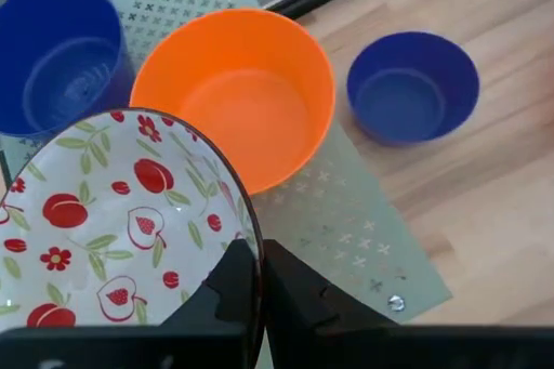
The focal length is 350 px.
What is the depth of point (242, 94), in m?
0.248
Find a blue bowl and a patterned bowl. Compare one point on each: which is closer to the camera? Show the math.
Blue bowl: at (413, 82), depth ~ 38.5 cm
Patterned bowl: at (126, 210), depth ~ 14.3 cm
Compare the depths: 14.3 < 38.5
Closer: patterned bowl
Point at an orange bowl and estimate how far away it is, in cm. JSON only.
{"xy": [236, 74], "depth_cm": 24.9}
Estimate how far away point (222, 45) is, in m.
0.230
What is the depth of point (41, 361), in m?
0.035
